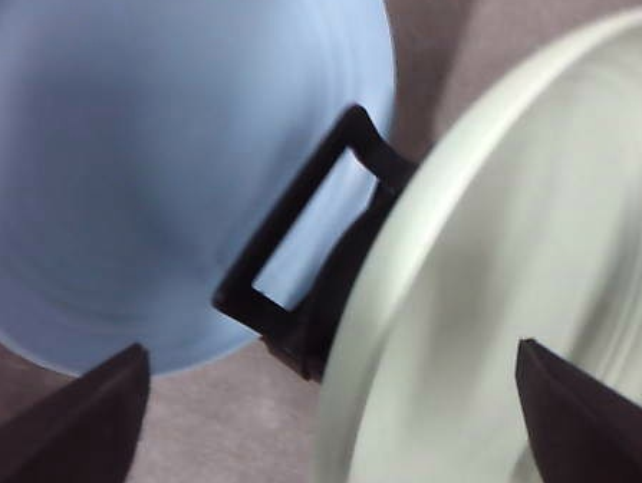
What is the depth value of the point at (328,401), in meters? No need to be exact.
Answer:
0.12 m.
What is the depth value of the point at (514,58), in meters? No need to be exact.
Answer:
0.34 m.
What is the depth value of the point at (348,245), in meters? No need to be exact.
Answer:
0.31 m.
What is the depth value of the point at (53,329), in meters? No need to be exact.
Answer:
0.24 m.
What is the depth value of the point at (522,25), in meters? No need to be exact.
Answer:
0.34 m.
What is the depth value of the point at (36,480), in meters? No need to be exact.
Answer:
0.09 m.
